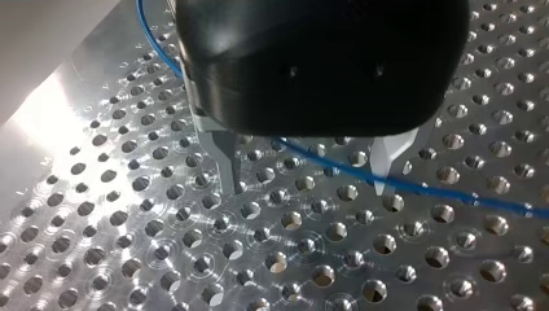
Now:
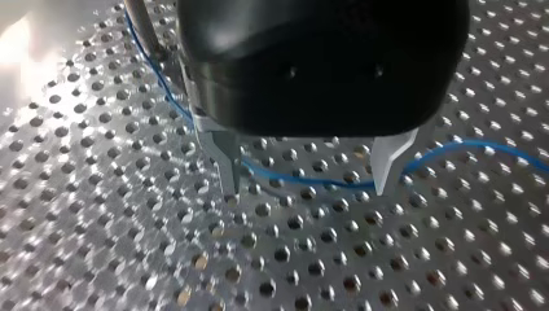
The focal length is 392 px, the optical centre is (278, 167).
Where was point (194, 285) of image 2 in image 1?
out of view
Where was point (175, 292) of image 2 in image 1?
out of view
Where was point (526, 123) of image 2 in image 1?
out of view
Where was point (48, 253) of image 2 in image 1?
out of view
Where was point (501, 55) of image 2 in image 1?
out of view
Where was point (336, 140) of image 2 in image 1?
[459, 141]
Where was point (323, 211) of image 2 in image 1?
[470, 236]
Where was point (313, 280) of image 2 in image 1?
out of view
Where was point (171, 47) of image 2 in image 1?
hidden
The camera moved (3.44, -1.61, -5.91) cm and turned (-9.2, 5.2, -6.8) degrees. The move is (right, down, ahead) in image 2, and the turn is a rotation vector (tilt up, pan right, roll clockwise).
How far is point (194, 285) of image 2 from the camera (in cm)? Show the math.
Match in image 1: out of view, so can't triangulate
Estimated depth ≈ 21.0 cm
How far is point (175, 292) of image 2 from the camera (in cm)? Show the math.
Match in image 1: out of view, so can't triangulate
Estimated depth ≈ 20.8 cm
